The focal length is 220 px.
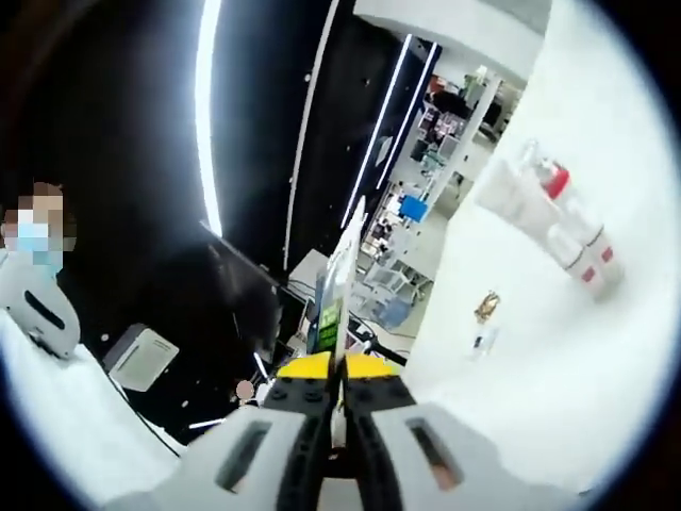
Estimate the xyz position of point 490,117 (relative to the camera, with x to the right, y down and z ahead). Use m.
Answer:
(1.895, -1.714, 1.921)

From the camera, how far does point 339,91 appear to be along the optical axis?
267.0 centimetres

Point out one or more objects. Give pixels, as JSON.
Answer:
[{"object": "red cap", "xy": [552, 181]}]

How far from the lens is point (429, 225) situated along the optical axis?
2608 mm

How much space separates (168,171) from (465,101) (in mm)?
3735

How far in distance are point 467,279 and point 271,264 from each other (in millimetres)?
3960

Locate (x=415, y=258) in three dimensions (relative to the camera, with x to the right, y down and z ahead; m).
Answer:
(1.044, 0.055, 2.924)

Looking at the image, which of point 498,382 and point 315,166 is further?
point 315,166

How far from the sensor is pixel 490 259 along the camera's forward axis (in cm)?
46.4

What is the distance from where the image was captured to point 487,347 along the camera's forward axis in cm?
29.6

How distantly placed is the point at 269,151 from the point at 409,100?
4.19 metres

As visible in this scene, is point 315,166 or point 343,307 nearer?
point 343,307

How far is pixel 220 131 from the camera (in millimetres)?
1650

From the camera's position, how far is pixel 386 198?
5.62 metres

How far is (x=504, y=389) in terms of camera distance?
195mm

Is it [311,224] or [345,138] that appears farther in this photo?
[311,224]

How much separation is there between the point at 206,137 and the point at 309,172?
2.22 meters

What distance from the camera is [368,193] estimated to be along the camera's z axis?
581.8 centimetres
